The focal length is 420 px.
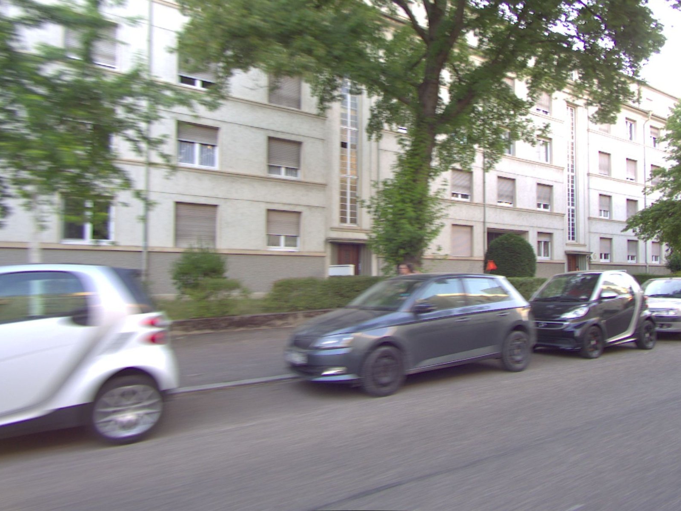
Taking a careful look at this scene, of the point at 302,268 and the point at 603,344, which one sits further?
the point at 302,268

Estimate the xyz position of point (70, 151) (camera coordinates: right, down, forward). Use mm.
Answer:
(-4658, -1732, 7503)

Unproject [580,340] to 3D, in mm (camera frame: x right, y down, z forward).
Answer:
(4146, 1417, 7042)

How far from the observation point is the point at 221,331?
9.45 metres

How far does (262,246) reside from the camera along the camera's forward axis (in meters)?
17.8

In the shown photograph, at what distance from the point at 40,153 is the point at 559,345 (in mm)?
9719

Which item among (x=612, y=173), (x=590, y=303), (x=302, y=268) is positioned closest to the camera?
(x=590, y=303)

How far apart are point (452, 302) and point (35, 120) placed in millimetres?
6707

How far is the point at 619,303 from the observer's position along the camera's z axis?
7.72m

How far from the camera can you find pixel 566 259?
28416mm

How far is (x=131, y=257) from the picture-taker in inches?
611

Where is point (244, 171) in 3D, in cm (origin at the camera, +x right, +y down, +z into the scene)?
(-393, -334, 1756)

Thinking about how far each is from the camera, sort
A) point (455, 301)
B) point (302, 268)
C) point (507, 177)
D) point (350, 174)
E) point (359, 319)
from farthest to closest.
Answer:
point (507, 177), point (350, 174), point (302, 268), point (455, 301), point (359, 319)

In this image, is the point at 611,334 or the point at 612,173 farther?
the point at 612,173

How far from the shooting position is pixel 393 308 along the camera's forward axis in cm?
524

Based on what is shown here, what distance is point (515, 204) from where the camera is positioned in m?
25.1

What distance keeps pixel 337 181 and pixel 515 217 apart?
1212 centimetres

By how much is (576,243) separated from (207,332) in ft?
88.5

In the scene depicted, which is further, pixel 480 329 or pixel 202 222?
pixel 202 222

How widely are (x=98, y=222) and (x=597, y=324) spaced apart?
32.2 ft

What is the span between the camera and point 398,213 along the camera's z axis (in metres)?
10.9

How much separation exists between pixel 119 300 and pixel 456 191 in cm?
2154

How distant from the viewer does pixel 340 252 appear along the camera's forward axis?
20.2m
